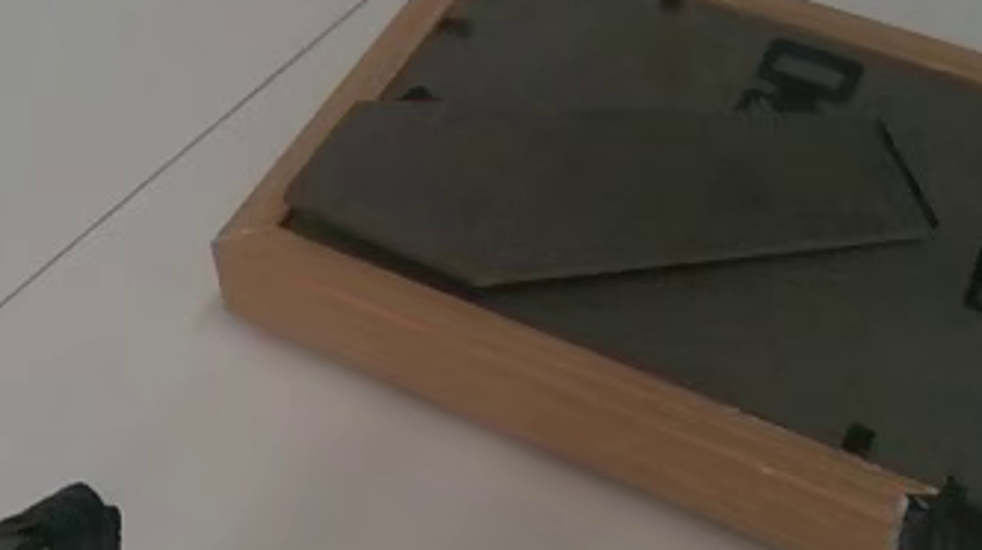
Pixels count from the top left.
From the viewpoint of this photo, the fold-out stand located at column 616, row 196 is 22 centimetres away.
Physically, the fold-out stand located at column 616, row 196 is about 12 centimetres in length.
